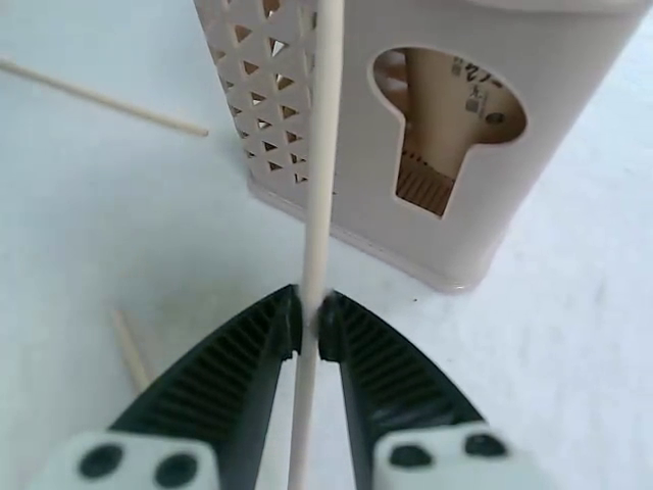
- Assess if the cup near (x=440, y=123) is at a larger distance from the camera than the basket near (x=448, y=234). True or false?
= false
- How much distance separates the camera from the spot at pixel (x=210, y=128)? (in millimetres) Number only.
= 304
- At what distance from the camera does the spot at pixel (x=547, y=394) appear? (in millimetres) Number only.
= 213
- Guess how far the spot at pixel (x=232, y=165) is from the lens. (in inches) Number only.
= 11.3
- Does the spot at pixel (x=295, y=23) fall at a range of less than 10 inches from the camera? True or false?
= true
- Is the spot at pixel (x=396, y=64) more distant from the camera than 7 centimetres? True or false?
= true
